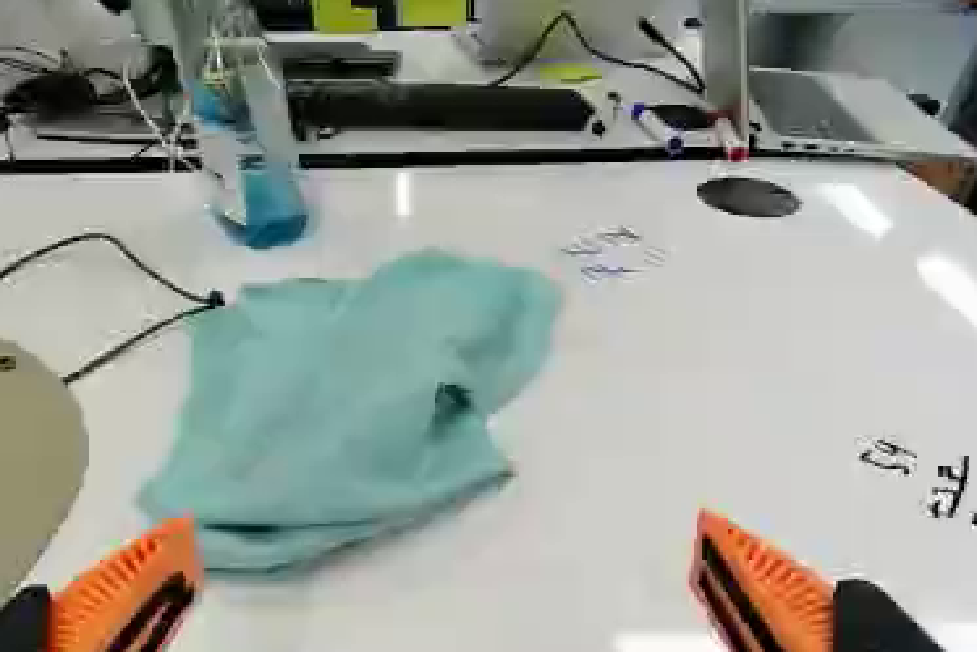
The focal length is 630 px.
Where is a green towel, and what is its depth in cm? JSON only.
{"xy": [336, 417], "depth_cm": 30.5}
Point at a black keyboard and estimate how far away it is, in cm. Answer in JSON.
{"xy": [462, 108], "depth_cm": 69.9}
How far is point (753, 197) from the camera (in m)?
0.58
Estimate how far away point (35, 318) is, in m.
0.43
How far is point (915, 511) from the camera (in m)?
0.30
